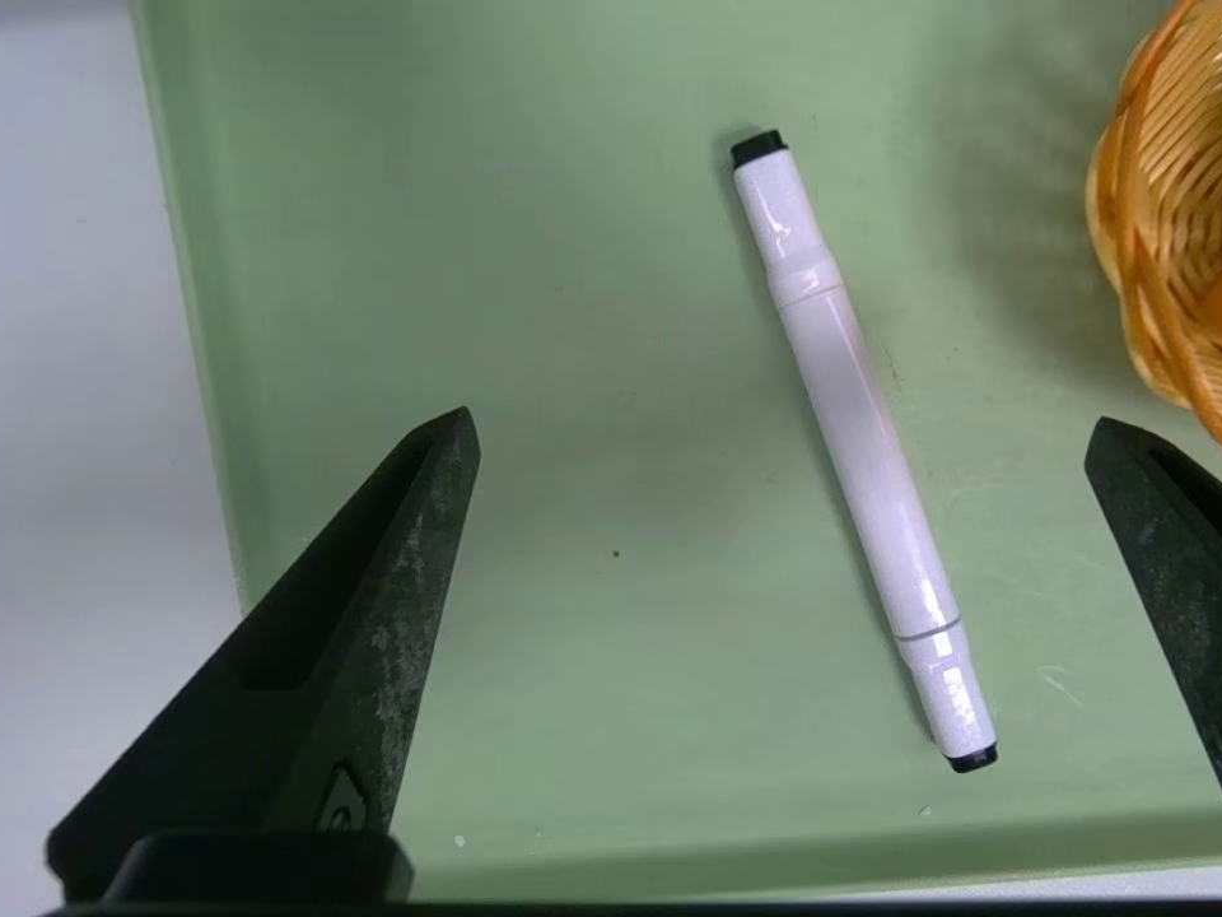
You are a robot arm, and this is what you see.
How wide must the gripper open to fit around the marker? In inches, please. Use a full sentence.
The marker is roughly 0.6 in across.

how big is the marker lengthwise
In inches, please. Use a full sentence.
The object referred to as the marker is roughly 6.0 in long.

